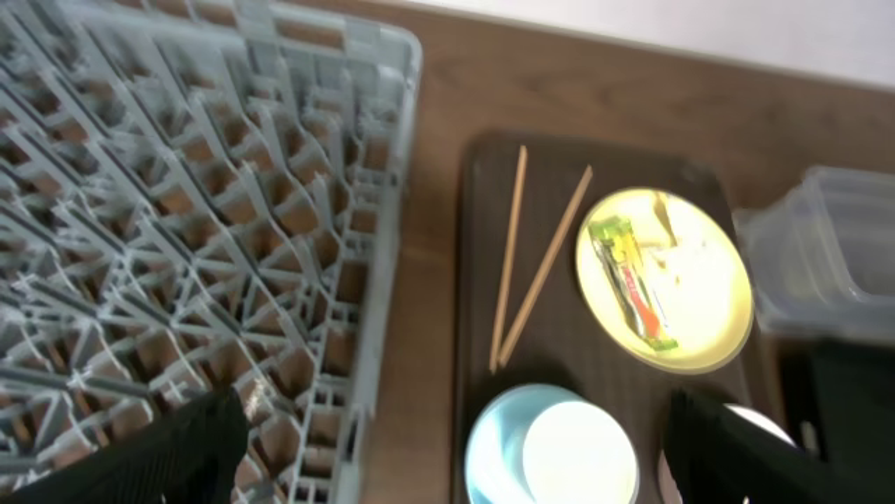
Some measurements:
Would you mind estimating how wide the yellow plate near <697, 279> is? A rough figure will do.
19cm.

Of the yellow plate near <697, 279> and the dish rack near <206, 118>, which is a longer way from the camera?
The yellow plate.

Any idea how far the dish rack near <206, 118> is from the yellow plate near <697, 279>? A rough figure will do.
50cm.

